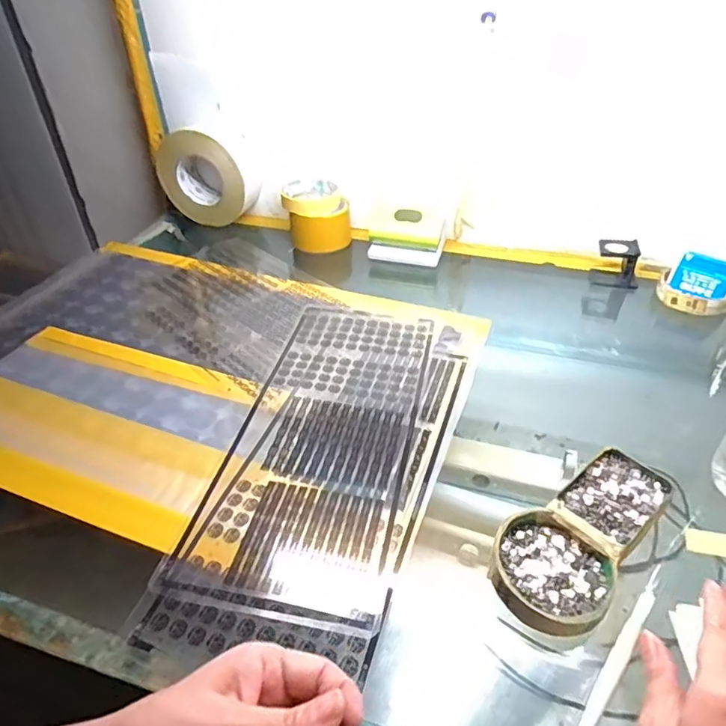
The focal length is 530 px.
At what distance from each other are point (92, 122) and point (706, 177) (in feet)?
3.29

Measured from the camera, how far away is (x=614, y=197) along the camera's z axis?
0.73 metres

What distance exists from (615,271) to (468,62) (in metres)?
0.35

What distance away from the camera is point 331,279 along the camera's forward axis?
909 millimetres

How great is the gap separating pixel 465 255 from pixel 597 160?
0.715 ft

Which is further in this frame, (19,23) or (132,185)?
(132,185)

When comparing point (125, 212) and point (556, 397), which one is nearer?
point (556, 397)

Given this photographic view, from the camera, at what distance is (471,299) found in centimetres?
86.6

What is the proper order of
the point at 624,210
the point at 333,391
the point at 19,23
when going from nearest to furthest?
the point at 333,391 → the point at 624,210 → the point at 19,23

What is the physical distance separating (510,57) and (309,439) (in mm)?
599

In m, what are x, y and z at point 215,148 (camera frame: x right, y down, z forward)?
(-0.206, -0.300, 0.738)

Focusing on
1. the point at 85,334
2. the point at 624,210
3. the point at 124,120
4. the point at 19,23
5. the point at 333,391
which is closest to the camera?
the point at 333,391

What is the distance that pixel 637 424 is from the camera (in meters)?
0.75

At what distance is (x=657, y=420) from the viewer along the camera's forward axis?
2.452 feet

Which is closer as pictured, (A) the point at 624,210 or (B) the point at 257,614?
(B) the point at 257,614

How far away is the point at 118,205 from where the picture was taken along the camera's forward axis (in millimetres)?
1096

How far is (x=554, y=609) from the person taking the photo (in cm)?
34.9

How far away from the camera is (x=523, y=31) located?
0.71 meters

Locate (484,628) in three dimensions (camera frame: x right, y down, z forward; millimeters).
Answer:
(130, 284, 566)

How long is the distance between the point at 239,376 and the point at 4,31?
0.80 m

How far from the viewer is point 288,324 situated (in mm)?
624

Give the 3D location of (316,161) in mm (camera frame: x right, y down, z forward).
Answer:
(-68, -299, 784)

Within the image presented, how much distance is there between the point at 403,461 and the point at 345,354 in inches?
6.40
